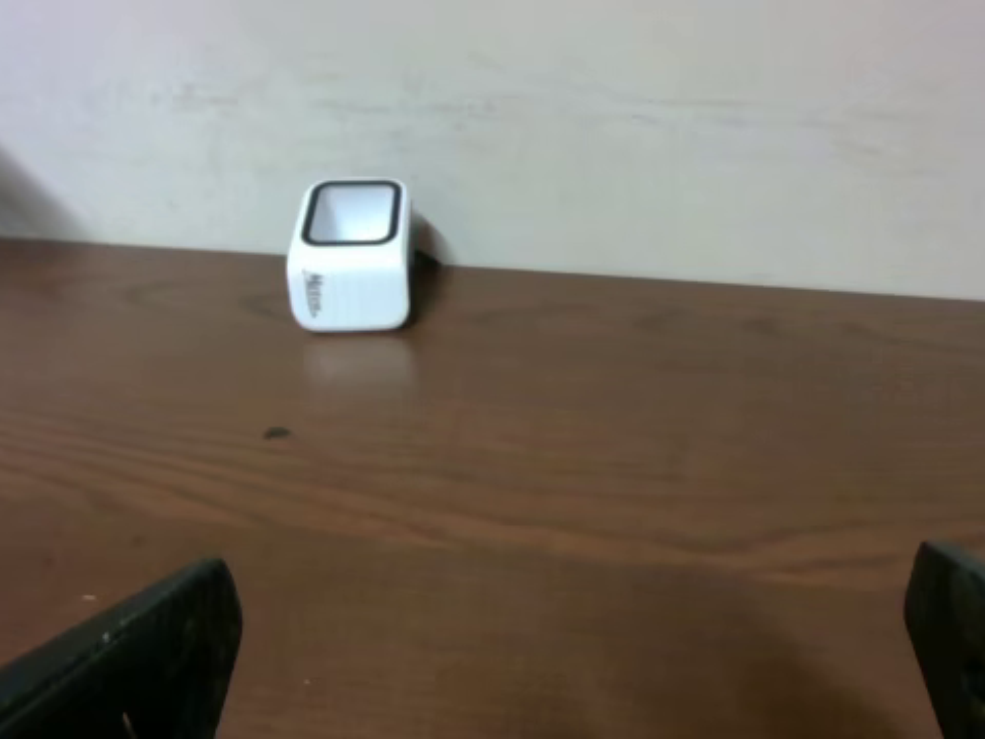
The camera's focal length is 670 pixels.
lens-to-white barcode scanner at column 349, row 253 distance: 478 mm
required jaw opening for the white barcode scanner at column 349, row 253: 87 mm
